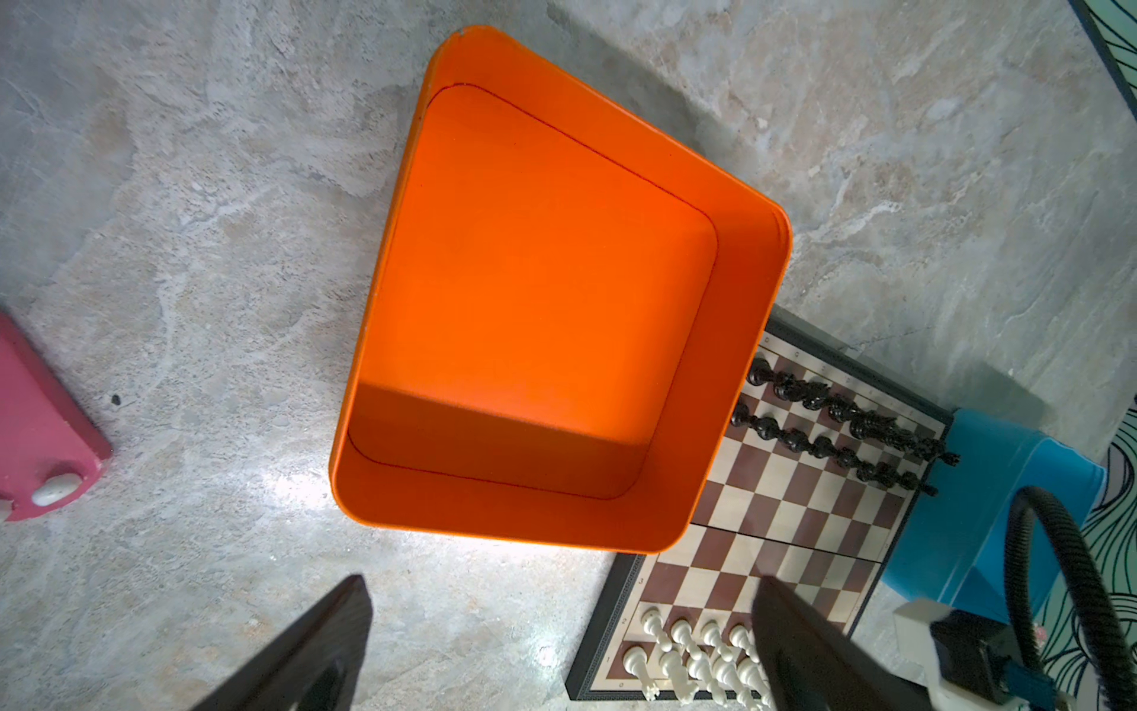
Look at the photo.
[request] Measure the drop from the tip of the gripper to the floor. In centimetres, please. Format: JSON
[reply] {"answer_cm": 14.5}
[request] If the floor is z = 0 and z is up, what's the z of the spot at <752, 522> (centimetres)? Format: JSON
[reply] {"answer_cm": 1.6}
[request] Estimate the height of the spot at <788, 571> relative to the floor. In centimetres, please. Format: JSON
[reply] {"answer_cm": 1.6}
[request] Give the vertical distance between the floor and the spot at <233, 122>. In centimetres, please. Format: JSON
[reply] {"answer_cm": 0.0}
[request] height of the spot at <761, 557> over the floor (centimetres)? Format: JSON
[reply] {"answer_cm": 1.6}
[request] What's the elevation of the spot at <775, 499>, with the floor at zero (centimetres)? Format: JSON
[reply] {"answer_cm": 1.6}
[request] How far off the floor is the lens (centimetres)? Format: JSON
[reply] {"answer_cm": 21.9}
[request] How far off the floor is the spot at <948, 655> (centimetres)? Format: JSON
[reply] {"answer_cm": 12.3}
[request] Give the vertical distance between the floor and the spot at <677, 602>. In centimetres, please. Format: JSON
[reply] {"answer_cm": 1.5}
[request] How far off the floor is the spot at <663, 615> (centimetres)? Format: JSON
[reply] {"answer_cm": 1.5}
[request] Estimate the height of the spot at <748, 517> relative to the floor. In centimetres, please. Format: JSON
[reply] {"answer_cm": 1.6}
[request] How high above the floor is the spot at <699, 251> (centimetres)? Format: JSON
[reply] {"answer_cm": 0.0}
